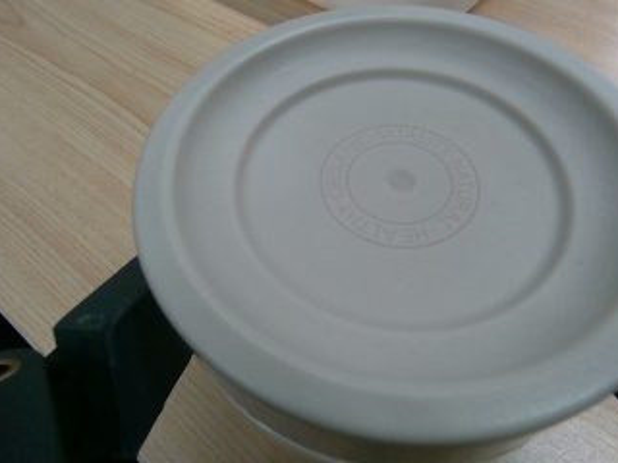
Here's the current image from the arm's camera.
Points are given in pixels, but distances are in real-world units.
How long would a straight line from the point at x=377, y=93 to the point at x=304, y=292 be? Answer in a sentence. -> Measured point to point, the point at x=377, y=93 and the point at x=304, y=292 are 4.8 cm apart.
Where along the depth axis is the point at x=408, y=294, counting from the camera? Answer in a sentence. -> The distance from the camera to the point at x=408, y=294 is 6.7 cm.
Range to the point at x=379, y=145? Answer in a sentence. -> The range from the camera to the point at x=379, y=145 is 8.4 cm.
Give the depth of the point at x=441, y=323 relative to the camera. Answer in a sentence. -> The point at x=441, y=323 is at a depth of 6.3 cm.
